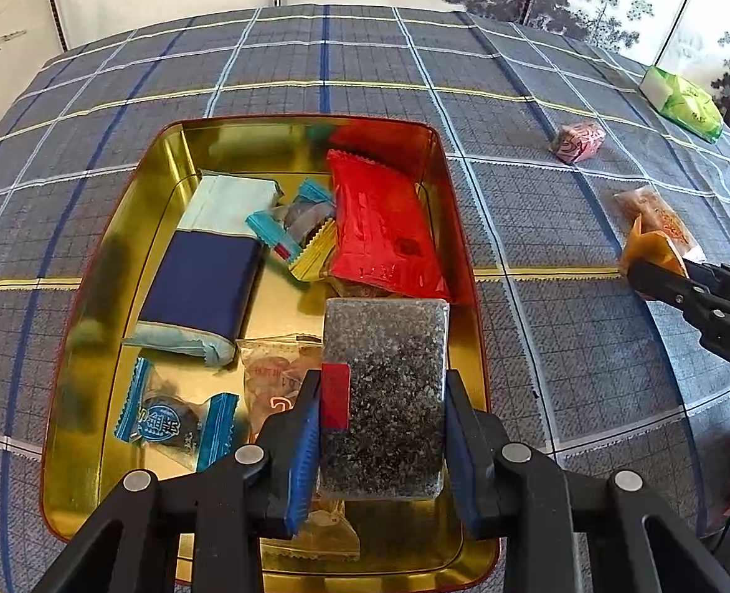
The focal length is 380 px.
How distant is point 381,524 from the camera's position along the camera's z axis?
149 mm

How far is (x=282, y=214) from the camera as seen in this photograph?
203 millimetres

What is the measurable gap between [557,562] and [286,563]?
13.4 centimetres

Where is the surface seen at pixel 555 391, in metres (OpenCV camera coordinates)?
(0.103, 0.053, 0.186)

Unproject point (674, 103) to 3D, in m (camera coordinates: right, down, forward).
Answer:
(0.446, -0.278, 0.366)

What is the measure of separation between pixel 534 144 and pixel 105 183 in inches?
14.26

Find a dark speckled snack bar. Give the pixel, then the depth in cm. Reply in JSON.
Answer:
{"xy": [383, 390], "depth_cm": 10.1}

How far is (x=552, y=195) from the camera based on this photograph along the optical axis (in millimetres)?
265

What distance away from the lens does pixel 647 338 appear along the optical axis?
204mm

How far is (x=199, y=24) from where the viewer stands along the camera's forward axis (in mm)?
416

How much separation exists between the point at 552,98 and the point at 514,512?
1.426ft

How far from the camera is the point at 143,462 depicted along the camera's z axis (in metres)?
0.15

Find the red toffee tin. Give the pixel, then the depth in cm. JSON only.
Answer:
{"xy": [384, 223], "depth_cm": 19.2}

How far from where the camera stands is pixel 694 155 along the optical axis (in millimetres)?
348

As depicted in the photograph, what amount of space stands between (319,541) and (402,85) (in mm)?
364

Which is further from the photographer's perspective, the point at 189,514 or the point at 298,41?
the point at 298,41

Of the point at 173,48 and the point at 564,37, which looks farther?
the point at 564,37

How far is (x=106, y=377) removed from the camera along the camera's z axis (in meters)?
0.16
